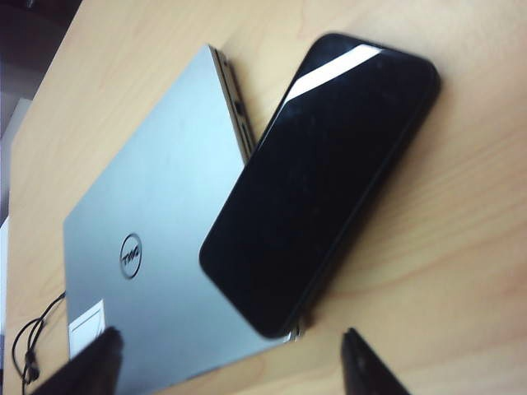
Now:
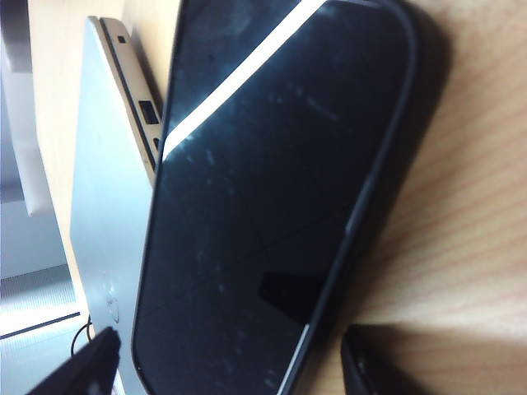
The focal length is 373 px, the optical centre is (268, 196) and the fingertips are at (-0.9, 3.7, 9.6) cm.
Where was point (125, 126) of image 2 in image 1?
[226, 112]
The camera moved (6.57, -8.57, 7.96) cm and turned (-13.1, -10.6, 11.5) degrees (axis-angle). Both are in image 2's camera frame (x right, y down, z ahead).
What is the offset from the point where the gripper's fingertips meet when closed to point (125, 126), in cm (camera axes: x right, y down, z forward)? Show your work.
Match in image 1: (226, 112)
Lens distortion: small
With the camera's turn undone = (226, 112) rotated by (13.1, 10.6, -11.5) degrees = (268, 21)
Shift in x = 268 - 125 = 143 px
Pixels from centre = 268 - 268 = 0 px
Depth = (focal length * move right - pixels from centre * move ahead) / shift = (373 * 6.57 - 0 * 7.96) / 143 = (2450.61 - 0) / 143 = 2450.61 / 143 = 17.1 cm
Right of the camera = (x - centre x) * depth / focal length = (125 - 268) * 17.1 / 373 = -6.6 cm
Down from the camera = (y - centre y) * depth / focal length = (126 - 196) * 17.1 / 373 = -3.2 cm
From the fingertips = (right, down, depth) - fingertips = (-6.6, -3.2, 17.1) - (-0.9, 3.7, 9.6) = (-5.7, -6.9, 7.5) cm
Between the fingers? no
